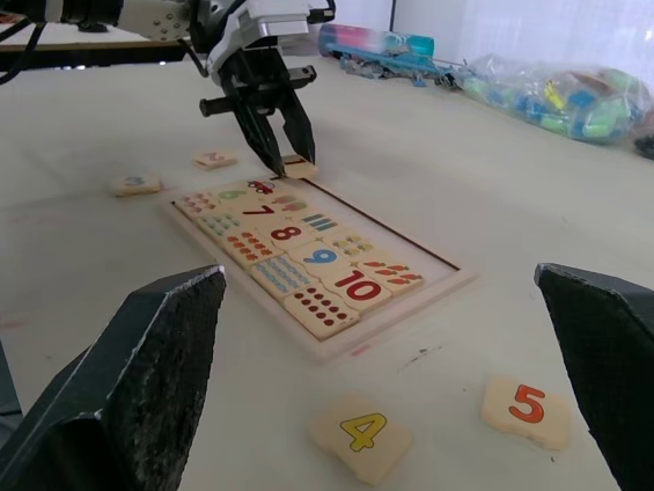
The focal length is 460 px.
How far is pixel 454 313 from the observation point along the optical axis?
265 mm

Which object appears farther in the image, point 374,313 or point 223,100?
point 223,100

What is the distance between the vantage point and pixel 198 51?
0.406 meters

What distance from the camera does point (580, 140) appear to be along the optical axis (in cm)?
60.2

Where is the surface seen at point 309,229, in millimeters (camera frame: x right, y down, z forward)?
(-14, -12, 331)

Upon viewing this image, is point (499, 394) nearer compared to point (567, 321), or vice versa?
point (567, 321)

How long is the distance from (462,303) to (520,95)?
1.677 ft

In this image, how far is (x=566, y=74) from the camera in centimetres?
61.4

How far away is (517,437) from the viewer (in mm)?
191

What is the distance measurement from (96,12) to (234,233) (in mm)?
215

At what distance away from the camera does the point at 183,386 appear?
0.077 meters

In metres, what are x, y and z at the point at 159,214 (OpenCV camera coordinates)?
(-0.131, -0.024, 0.342)

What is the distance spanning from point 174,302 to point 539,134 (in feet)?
2.154

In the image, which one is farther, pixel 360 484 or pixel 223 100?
pixel 223 100

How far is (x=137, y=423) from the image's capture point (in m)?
0.062

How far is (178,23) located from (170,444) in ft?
1.339

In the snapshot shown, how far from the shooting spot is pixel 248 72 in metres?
0.379

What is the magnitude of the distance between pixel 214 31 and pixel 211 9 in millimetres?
17

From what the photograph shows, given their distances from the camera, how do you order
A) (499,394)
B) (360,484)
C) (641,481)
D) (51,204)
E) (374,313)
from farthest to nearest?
(51,204)
(374,313)
(499,394)
(360,484)
(641,481)

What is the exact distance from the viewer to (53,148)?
439 mm

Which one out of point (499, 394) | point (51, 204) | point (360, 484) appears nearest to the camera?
point (360, 484)

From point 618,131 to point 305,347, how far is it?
566 millimetres

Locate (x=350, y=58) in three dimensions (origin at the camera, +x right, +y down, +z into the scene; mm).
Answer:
(44, -378, 889)
